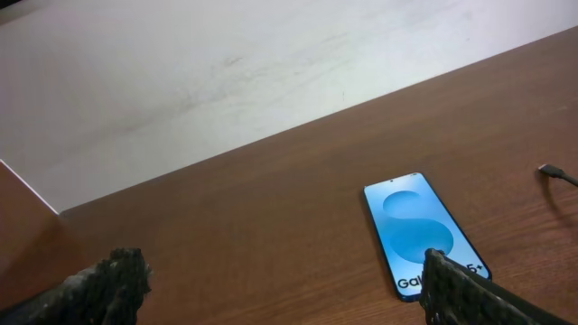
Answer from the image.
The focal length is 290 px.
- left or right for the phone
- Right!
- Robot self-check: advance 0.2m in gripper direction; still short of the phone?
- No
